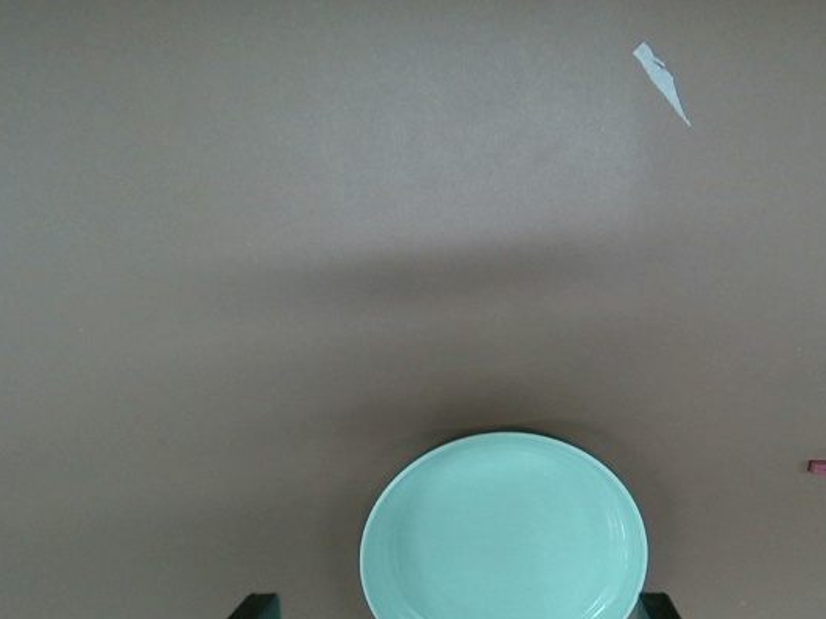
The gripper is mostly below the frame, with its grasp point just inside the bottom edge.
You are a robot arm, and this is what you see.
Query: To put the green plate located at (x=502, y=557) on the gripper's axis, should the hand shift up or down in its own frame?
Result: down
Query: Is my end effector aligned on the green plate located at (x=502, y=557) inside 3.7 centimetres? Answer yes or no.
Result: no
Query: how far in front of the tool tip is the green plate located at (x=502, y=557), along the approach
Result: 0.262 metres
